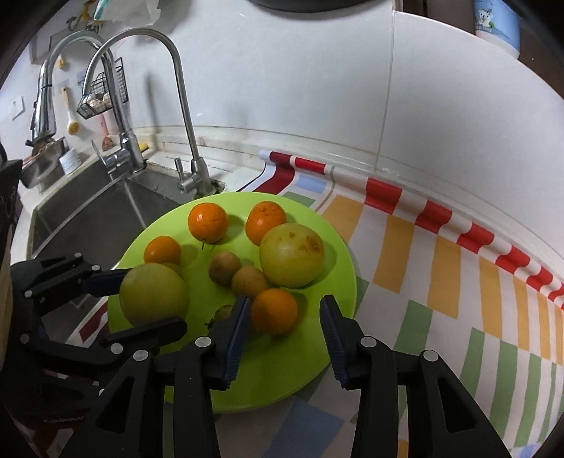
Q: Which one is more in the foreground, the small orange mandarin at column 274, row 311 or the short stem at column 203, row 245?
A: The small orange mandarin is nearer.
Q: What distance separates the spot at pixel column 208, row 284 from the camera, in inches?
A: The depth is 7.0 in.
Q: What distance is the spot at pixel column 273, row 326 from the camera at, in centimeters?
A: It's roughly 13.1 cm from the lens.
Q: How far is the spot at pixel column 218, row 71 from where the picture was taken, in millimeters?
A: Somewhere near 250 mm.
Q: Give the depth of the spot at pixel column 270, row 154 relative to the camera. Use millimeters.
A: The camera is 281 mm from the spot at pixel column 270, row 154.
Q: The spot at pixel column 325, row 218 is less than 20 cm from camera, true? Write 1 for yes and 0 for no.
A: 0
